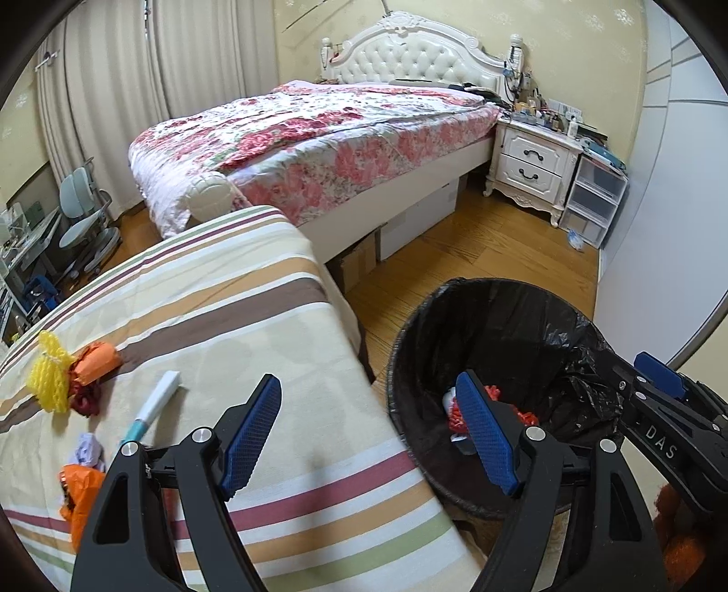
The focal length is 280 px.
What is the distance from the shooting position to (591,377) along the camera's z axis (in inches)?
9.41

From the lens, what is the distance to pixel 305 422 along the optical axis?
147 mm

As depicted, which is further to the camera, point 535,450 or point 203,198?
point 203,198

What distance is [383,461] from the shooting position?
0.133 metres

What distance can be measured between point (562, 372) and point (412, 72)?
7.665 ft

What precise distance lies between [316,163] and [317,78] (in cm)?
262.9

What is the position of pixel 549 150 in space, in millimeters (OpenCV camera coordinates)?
(1031, -882, 1144)

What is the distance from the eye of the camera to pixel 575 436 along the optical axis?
23.5 cm

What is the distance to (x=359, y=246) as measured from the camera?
0.987 m

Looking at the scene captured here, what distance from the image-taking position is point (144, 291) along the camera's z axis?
0.224 meters

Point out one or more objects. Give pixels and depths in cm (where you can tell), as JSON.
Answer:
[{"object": "orange wrapper", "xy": [96, 360]}, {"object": "orange bag", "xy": [80, 497]}, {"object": "pale crumpled paper", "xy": [89, 449]}, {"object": "black liner", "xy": [523, 328], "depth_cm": 31.2}, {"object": "yellow foam net", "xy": [50, 374]}]

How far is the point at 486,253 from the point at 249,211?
3.869 feet

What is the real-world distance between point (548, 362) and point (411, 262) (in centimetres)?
94.6

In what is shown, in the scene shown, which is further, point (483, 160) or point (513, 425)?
point (483, 160)

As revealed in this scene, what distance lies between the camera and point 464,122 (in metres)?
1.016

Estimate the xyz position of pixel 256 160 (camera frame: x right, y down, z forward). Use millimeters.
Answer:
(-243, -320, 514)

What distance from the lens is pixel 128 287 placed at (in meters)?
0.231

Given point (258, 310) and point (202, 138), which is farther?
point (202, 138)
